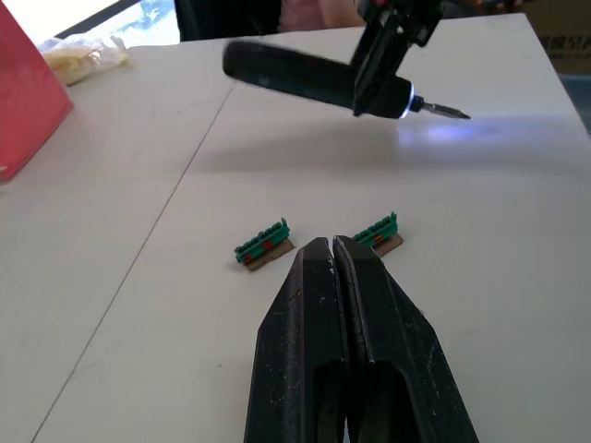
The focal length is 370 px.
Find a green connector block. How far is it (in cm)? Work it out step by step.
Pixel: (270, 237)
Edges: (236, 259), (287, 226)
Span in pixels = √((287 − 236)² + (259 − 226)²) = 61 px
Actual span ≈ 4.8 cm
Distance = focal length × actual span ÷ span in pixels = 370 × 4.8 ÷ 61 = 29.1 cm
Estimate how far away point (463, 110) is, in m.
0.387
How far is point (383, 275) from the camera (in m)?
0.073
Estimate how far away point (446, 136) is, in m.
0.362
